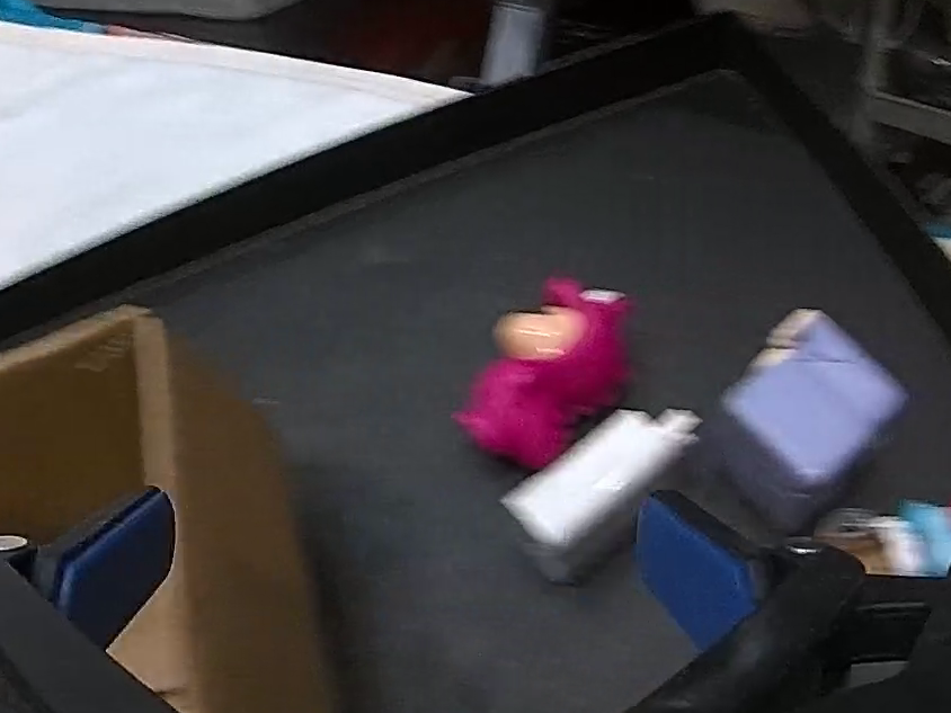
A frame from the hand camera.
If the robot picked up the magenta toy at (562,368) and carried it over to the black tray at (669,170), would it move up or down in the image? up
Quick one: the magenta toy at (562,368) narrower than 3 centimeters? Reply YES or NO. NO
